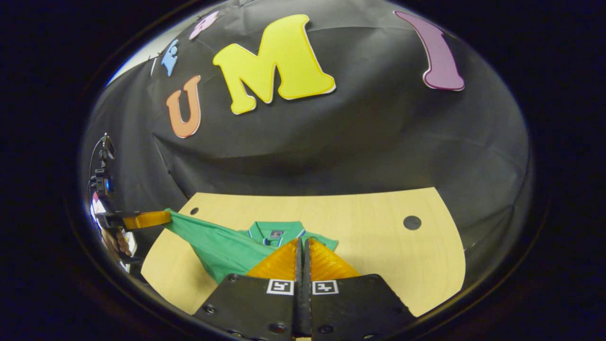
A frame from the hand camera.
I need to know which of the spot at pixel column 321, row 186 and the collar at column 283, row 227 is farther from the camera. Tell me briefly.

the spot at pixel column 321, row 186

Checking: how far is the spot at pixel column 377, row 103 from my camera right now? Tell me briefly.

29.0 cm or so.

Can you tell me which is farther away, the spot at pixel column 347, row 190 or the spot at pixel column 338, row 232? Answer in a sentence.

The spot at pixel column 347, row 190 is the farther one.

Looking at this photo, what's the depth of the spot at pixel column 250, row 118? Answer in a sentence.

Its depth is about 42.0 cm.

